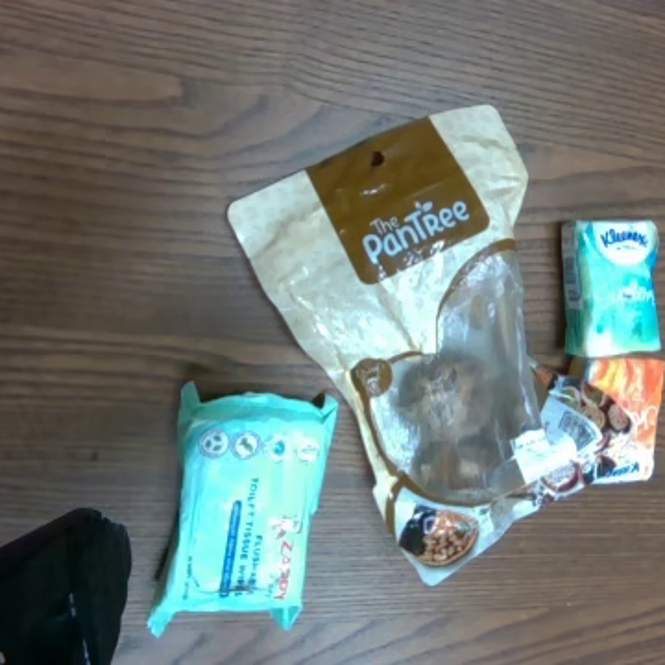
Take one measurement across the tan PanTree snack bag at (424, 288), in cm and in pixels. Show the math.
Actual size ≈ 19.2 cm
Edges: (354, 147), (524, 487)
Size in the image = √((524 - 354)² + (487 - 147)²) = 380 px
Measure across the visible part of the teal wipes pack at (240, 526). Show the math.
Actual size ≈ 10.8 cm
Edges: (229, 609), (260, 393)
Size in the image = √((260 - 229)² + (609 - 393)²) = 218 px
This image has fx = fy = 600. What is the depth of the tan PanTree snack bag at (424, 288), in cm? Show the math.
Depth = focal length · actual size / size in the image = 600 · 19.2 / 380 = 30.3 cm
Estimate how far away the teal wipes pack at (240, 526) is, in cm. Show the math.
Depth = focal length · actual size / size in the image = 600 · 10.8 / 218 = 29.7 cm
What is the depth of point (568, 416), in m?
0.313
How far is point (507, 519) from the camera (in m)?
0.325
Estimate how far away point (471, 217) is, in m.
0.289
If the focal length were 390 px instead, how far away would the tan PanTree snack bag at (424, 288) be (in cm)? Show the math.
Depth = focal length · actual size / size in the image = 390 · 19.2 / 380 = 19.7 cm
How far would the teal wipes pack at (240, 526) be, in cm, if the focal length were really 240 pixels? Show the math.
Depth = focal length · actual size / size in the image = 240 · 10.8 / 218 = 11.9 cm
